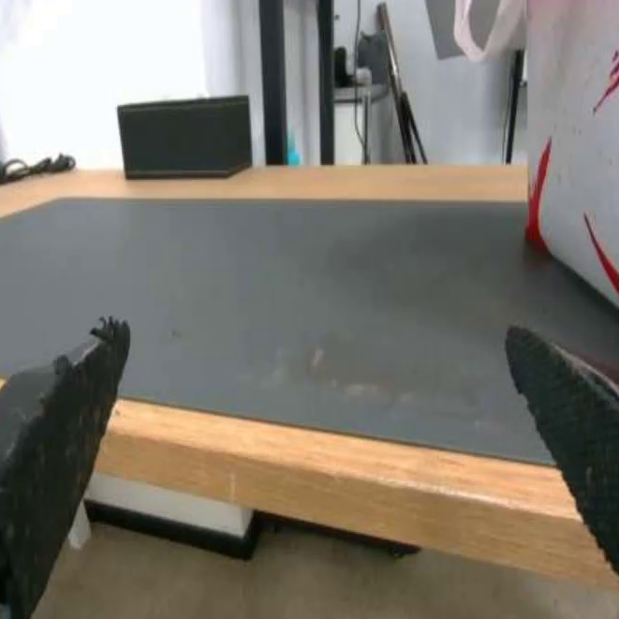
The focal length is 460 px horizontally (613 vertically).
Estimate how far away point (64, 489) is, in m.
0.09
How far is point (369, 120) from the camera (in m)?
1.91
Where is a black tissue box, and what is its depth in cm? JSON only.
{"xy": [174, 139], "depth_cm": 76.8}
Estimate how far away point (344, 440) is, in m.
0.21
